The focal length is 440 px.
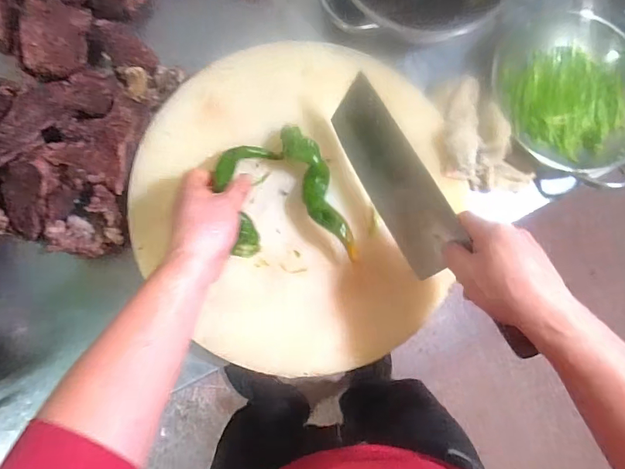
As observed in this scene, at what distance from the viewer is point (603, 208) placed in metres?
1.448

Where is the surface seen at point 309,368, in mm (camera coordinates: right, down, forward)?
(-3, 157, 516)

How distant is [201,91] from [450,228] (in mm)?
352

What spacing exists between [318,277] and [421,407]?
13.48 inches

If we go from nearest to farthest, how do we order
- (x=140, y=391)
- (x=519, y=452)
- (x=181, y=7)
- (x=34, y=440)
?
1. (x=34, y=440)
2. (x=140, y=391)
3. (x=181, y=7)
4. (x=519, y=452)

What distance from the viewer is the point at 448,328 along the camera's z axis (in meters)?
1.372

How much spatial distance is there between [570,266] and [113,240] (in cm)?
142.9

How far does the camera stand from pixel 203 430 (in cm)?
130.0

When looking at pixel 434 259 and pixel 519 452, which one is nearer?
pixel 434 259

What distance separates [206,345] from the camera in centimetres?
50.7

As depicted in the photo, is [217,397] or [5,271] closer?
[5,271]

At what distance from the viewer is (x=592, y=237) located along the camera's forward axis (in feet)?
4.753

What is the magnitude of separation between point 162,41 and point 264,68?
185mm

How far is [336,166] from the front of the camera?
55.8 centimetres

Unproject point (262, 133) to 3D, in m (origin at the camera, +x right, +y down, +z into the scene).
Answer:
(-0.064, -0.130, 0.556)

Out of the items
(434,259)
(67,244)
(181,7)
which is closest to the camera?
(434,259)

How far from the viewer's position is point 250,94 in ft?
1.827

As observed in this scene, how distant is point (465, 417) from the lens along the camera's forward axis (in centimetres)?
133.2

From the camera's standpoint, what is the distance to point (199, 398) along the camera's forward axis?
4.256 feet

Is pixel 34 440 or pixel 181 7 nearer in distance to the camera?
pixel 34 440

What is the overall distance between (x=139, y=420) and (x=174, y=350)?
0.193ft

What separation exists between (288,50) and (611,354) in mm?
475

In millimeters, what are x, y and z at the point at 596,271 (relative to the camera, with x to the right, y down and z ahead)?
(920, 121, 1436)
